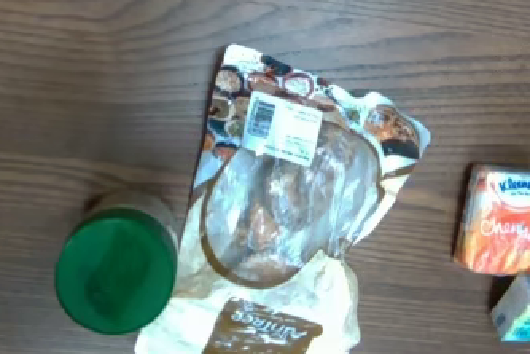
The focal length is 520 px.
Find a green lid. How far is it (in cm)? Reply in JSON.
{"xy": [115, 275], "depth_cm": 28.1}
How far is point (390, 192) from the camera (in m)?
0.363
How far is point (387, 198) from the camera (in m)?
0.363
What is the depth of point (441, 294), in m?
0.391
